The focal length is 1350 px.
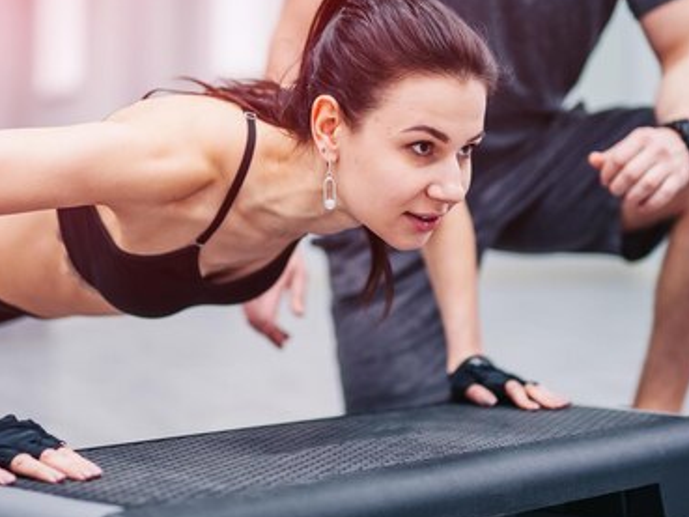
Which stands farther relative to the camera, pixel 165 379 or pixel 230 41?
pixel 230 41

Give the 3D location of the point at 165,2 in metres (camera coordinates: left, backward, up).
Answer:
(0.99, -7.44, 1.41)

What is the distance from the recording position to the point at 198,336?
4.23 m

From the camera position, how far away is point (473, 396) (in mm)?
1585

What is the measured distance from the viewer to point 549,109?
2055 millimetres

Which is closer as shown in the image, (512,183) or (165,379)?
(512,183)

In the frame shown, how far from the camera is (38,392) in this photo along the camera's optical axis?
2963 millimetres

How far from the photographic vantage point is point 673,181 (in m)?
1.57

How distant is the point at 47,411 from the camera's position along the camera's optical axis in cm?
270

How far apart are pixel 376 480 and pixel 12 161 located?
425 mm

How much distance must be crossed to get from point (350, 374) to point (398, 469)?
2.57ft

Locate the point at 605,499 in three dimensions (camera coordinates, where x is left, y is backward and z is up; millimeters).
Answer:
(-274, -1419, -252)

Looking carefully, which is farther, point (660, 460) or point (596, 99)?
point (596, 99)

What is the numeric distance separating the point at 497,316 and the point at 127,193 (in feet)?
11.9

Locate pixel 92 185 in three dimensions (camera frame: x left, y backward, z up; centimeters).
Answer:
(23, -125, 7)

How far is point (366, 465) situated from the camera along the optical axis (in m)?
1.18

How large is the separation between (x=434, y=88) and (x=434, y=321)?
0.75 metres

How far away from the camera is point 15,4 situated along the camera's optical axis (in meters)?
10.8

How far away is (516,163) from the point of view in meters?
2.02

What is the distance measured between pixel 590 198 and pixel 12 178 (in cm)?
100

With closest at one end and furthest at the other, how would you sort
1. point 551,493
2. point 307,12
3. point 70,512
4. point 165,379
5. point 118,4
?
point 70,512 < point 551,493 < point 307,12 < point 165,379 < point 118,4

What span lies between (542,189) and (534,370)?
1.43 metres

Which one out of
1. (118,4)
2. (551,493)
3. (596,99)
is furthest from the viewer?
(118,4)
